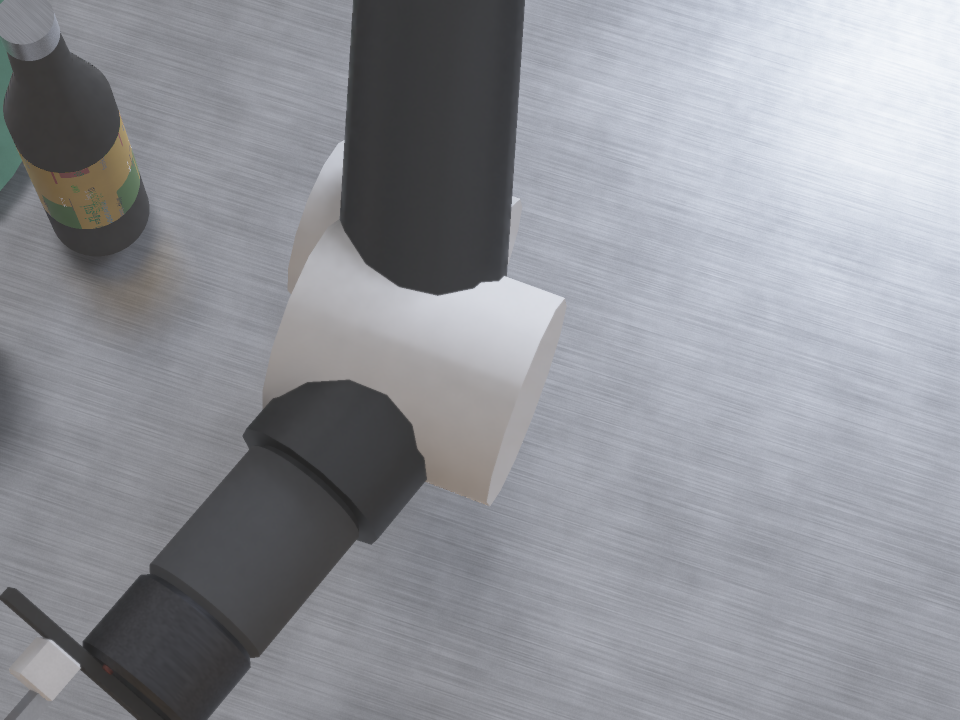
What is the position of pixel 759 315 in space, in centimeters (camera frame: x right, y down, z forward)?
(16.7, -2.7, 123.7)

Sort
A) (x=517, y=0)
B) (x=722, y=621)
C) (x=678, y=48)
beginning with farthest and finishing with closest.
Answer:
(x=678, y=48)
(x=722, y=621)
(x=517, y=0)

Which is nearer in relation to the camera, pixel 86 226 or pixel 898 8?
pixel 86 226

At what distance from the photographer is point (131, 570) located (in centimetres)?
117.9

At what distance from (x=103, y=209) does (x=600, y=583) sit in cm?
35.6

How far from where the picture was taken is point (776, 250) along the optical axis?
1.252 meters

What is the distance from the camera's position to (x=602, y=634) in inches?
45.97

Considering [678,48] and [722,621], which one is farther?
[678,48]

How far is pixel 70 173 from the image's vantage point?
1.141m

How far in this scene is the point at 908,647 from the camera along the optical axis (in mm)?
1166

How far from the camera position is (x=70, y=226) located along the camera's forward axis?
1.210m

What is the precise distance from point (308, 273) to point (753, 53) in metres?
0.551

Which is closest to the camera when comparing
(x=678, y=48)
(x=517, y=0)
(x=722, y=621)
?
(x=517, y=0)

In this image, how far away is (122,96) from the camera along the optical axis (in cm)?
128.6

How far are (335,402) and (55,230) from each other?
473 mm

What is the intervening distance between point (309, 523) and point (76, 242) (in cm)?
47.4

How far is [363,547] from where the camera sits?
1185mm

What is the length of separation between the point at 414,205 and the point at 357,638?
406mm

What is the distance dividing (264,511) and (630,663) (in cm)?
40.7

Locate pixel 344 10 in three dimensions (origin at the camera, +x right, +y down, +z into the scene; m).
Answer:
(-0.086, -0.221, 1.308)

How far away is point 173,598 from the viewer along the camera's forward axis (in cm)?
79.5

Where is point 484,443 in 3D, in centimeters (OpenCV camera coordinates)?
(0.2, 3.3, 81.9)

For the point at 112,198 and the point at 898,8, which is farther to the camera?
the point at 898,8
